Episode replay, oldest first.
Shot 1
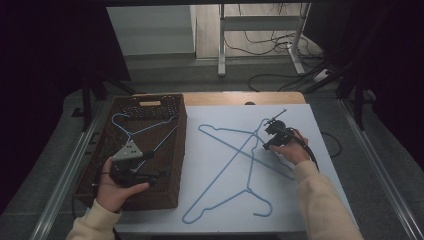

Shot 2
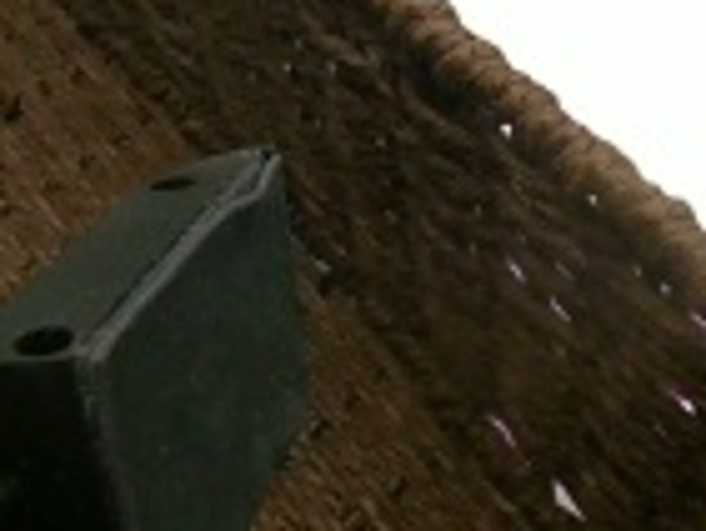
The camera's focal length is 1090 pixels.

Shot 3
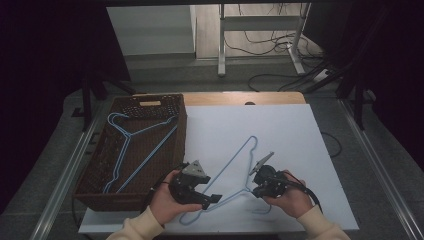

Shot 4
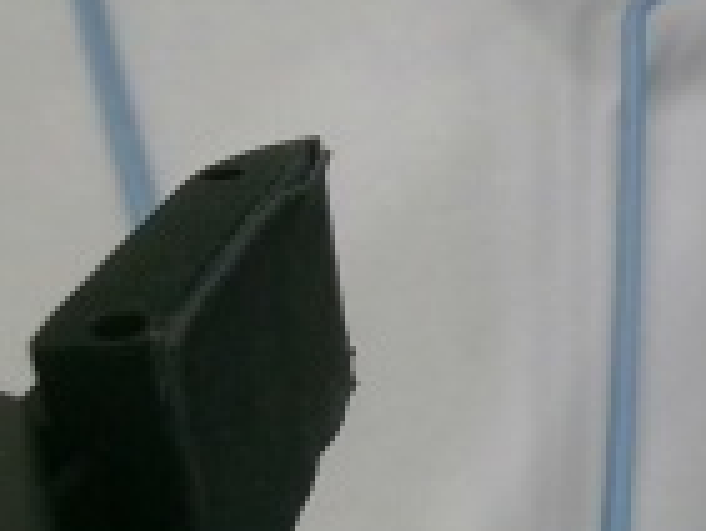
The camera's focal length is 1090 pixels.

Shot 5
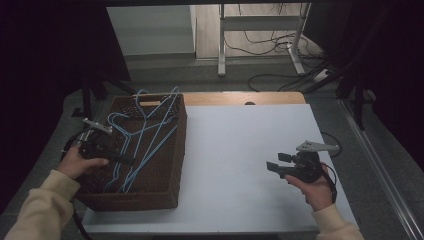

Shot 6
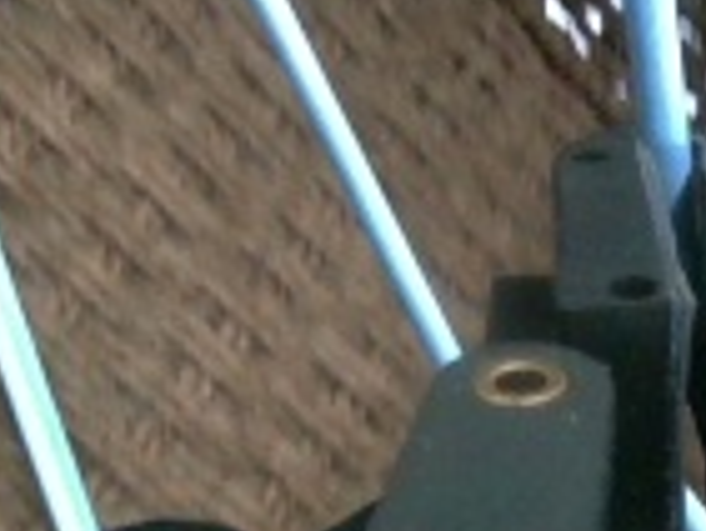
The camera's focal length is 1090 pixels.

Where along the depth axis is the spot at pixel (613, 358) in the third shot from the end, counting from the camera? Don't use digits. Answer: Twenty centimetres
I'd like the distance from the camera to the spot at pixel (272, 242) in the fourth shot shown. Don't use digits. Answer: Ten centimetres
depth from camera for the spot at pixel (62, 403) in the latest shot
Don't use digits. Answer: Twenty centimetres
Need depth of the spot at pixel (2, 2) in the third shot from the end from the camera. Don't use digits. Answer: Twenty-three centimetres
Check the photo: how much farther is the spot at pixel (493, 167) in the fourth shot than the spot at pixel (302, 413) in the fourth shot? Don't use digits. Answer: Twelve centimetres
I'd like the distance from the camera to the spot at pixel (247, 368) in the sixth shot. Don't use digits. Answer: Twenty-two centimetres
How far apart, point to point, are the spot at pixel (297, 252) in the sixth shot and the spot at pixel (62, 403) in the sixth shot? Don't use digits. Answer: Five centimetres
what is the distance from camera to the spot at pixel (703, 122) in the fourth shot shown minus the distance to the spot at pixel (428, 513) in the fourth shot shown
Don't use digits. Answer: Three centimetres
